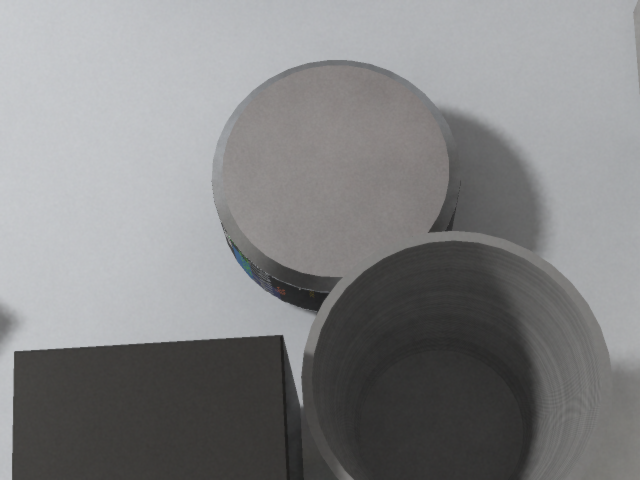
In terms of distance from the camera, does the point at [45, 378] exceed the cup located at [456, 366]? No
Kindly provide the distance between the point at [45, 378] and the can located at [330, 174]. 0.131 m
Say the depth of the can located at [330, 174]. 0.454 m
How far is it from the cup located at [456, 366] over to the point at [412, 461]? 0.036 m
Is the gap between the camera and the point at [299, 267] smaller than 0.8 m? Yes
